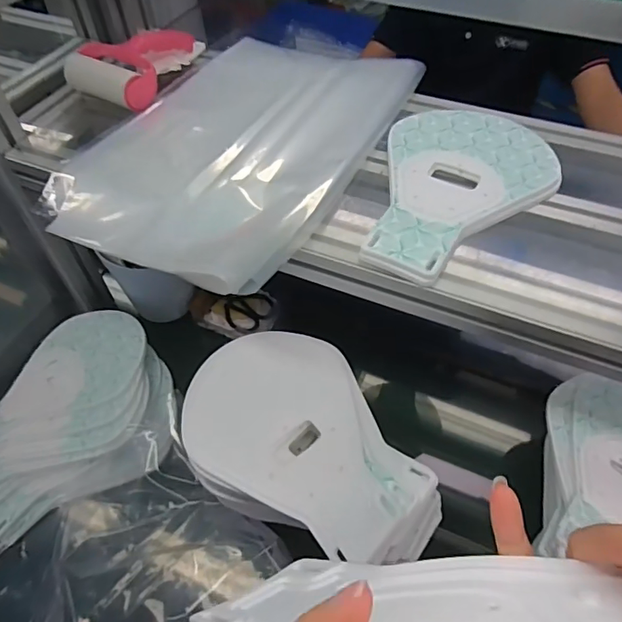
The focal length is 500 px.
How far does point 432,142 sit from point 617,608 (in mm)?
460

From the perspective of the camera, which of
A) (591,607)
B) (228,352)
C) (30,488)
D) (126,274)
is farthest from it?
(126,274)

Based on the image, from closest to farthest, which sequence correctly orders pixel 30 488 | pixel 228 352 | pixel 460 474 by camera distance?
pixel 228 352, pixel 30 488, pixel 460 474

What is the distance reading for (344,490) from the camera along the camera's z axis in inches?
17.45

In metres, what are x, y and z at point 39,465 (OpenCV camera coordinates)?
(-0.334, 0.190, 0.611)

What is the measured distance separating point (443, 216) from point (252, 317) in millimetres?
389

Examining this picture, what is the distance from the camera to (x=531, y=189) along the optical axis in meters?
0.479

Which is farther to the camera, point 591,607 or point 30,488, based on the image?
point 30,488

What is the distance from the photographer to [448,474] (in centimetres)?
107.8

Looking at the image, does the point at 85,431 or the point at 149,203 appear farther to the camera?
the point at 85,431

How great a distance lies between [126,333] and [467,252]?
0.474 m

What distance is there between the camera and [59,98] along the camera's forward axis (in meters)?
0.626

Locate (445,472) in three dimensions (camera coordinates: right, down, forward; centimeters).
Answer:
(29.2, 35.1, 107.8)

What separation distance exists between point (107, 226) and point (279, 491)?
30.3cm

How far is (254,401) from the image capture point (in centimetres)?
51.4

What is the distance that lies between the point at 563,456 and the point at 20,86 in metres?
0.796

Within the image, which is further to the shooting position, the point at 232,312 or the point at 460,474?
the point at 460,474

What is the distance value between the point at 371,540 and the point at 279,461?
0.402ft

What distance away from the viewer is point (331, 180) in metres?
0.491

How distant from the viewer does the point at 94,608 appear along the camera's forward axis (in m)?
0.545

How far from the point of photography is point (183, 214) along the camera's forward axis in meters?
0.489

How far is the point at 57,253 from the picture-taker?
0.680 m

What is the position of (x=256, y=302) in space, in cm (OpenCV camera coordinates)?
(-8.6, -1.3, 77.8)
